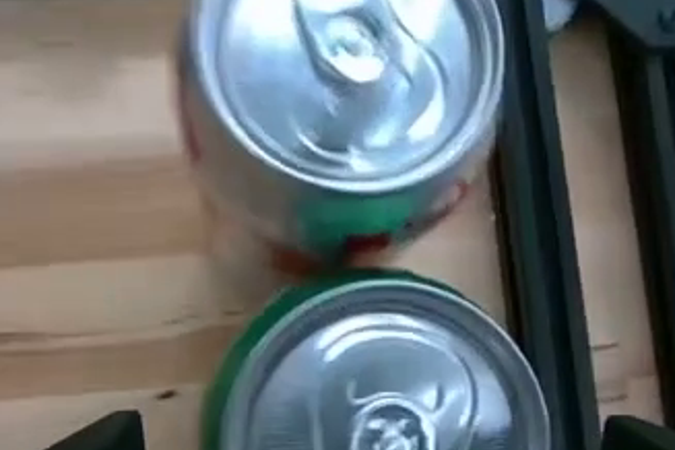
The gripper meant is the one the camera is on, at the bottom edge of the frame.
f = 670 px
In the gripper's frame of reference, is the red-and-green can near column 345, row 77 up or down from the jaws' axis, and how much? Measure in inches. 2.2 up
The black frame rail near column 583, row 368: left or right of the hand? right
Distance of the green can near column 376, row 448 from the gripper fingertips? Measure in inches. 0.2
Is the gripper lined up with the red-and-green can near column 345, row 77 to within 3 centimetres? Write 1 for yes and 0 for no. 0
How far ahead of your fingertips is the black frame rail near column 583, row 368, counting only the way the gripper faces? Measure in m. 0.110
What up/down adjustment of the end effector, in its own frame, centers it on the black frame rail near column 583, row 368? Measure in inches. 1.5 down
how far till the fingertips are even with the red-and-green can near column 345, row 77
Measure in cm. 2.5
